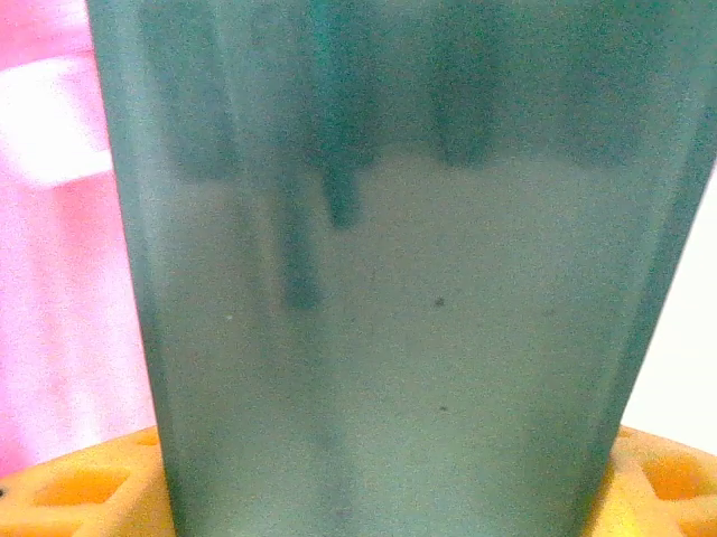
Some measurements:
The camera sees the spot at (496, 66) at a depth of 45 millimetres.
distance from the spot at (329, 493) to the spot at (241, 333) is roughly 30 millimetres
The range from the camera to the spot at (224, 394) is 63 millimetres.
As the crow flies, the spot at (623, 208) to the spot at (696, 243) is 157 millimetres.
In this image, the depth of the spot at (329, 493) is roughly 68 millimetres.
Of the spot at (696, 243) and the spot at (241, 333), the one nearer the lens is the spot at (241, 333).
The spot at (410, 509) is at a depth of 69 millimetres.
